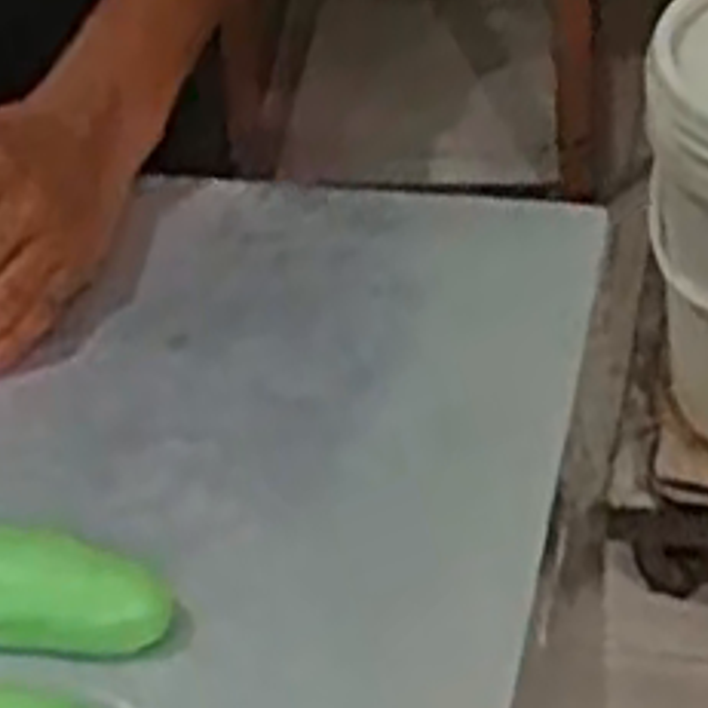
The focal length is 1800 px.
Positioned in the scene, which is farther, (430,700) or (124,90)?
(124,90)

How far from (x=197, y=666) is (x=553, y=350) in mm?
207

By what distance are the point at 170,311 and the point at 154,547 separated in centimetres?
14.0

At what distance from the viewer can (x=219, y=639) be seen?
2.153 feet

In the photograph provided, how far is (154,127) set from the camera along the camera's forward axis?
897 mm

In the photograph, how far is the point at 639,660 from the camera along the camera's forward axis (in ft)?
5.526

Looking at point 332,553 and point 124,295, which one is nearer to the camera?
point 332,553

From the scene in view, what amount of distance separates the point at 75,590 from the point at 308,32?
1.562 metres

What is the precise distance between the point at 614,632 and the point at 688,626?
75 millimetres

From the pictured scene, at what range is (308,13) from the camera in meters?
2.107

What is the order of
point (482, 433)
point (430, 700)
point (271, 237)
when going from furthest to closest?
point (271, 237) > point (482, 433) > point (430, 700)

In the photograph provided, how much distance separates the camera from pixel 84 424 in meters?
0.744

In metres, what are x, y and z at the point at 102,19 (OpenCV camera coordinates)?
(-0.116, -0.154, 0.834)

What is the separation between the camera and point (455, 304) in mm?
782

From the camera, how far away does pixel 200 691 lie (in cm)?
64.0

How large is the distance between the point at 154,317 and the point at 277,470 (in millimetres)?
113

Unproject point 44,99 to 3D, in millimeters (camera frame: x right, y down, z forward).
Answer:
(-144, -118, 840)

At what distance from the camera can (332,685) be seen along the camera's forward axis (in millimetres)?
646

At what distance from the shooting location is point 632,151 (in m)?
2.129

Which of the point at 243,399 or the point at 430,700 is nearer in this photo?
the point at 430,700

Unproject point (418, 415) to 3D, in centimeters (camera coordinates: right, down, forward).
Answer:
(2.6, 2.5, 73.3)

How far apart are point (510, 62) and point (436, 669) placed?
171.1cm

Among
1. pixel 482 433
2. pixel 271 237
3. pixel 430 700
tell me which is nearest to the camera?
pixel 430 700
